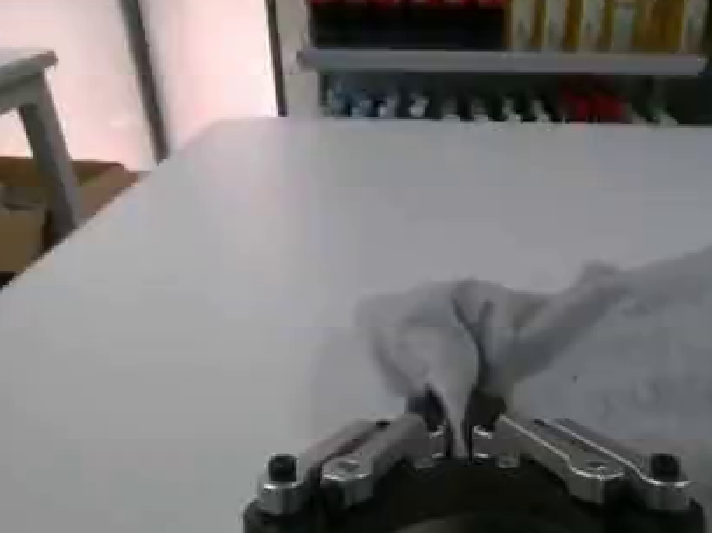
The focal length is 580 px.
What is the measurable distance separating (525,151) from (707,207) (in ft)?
0.544

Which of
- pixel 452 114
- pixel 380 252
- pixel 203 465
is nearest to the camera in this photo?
pixel 203 465

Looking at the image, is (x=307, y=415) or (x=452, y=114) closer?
(x=307, y=415)

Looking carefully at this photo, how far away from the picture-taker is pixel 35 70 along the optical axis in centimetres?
98.9

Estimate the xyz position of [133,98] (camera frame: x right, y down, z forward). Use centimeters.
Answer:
(-75.5, -57.7, 206.7)

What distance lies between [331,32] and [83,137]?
1.262 m

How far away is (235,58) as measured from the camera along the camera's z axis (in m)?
1.925

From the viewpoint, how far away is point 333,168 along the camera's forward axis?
0.494 meters

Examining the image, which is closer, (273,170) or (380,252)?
(380,252)

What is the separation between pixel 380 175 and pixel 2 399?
30.2 cm

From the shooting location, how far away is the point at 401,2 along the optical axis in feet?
4.043

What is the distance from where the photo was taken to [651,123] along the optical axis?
1.305 metres

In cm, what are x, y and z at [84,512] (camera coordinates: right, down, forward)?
(-9.4, 8.6, 21.2)

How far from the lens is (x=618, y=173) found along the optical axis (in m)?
0.458

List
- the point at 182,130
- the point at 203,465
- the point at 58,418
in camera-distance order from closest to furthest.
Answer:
1. the point at 203,465
2. the point at 58,418
3. the point at 182,130

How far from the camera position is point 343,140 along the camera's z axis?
0.555 m

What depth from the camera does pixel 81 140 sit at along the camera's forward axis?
2173 mm

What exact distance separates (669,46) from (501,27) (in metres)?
0.371

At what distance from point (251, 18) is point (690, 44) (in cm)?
128.1

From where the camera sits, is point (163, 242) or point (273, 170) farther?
point (273, 170)

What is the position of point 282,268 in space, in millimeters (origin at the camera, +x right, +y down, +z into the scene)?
(-43, 1, 355)

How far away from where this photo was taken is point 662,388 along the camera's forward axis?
219mm

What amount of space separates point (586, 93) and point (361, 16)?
573mm
